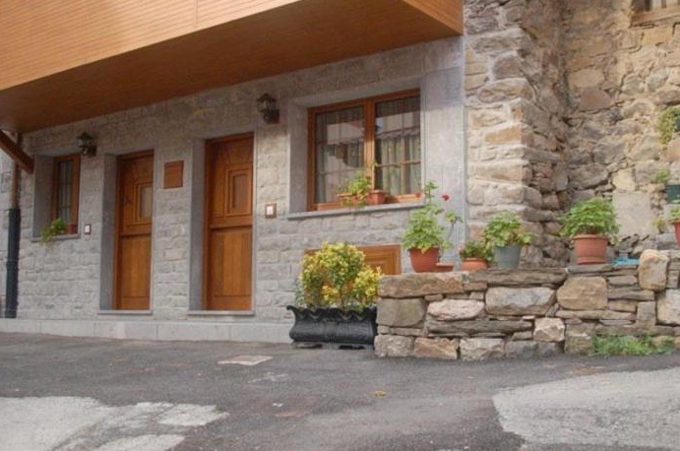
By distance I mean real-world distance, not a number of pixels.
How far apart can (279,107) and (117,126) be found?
2.94 m

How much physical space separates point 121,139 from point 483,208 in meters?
5.60

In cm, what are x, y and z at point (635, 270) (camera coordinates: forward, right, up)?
(567, 221, -33)

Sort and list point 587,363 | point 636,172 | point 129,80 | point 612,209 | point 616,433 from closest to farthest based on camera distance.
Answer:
point 616,433, point 587,363, point 612,209, point 636,172, point 129,80

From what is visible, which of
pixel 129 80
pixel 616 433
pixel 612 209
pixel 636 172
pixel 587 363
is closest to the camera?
pixel 616 433

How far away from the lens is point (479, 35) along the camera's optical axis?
7.63 metres

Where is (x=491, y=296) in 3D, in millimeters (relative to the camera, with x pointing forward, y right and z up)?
(6105, 1217, -573)

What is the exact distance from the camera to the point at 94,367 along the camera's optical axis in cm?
682

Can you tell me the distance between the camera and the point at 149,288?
417 inches

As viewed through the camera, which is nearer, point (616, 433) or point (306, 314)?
point (616, 433)

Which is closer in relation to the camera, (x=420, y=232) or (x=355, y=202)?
(x=420, y=232)

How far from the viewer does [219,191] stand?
9.94m

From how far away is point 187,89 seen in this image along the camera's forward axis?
31.5 ft

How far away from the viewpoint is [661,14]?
25.2 feet

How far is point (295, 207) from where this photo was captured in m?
8.86

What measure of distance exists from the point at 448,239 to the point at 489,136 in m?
1.10

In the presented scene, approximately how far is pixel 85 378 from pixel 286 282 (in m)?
2.98

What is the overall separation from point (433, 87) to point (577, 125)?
1643 millimetres

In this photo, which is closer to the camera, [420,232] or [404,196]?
[420,232]

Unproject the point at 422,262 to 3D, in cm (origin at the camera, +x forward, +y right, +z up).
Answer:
(679, 74, -33)

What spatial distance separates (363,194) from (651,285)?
11.3 feet

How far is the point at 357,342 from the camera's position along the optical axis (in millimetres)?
6962

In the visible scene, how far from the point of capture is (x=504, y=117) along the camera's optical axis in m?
7.44
